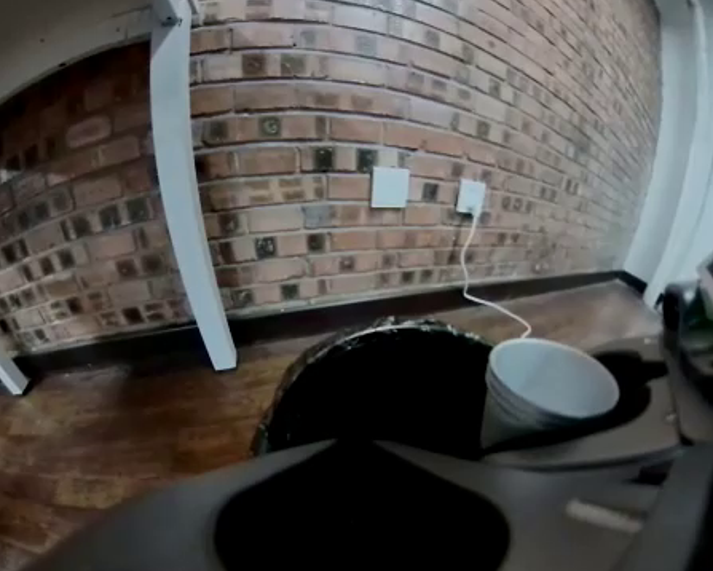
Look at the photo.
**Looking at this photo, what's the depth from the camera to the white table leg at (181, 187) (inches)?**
12.3 in

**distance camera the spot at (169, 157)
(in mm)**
287 mm

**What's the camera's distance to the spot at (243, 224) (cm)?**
45.1 cm

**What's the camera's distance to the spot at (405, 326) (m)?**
0.218 m

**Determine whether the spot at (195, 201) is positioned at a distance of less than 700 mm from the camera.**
yes

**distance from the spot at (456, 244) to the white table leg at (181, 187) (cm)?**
65.7 cm

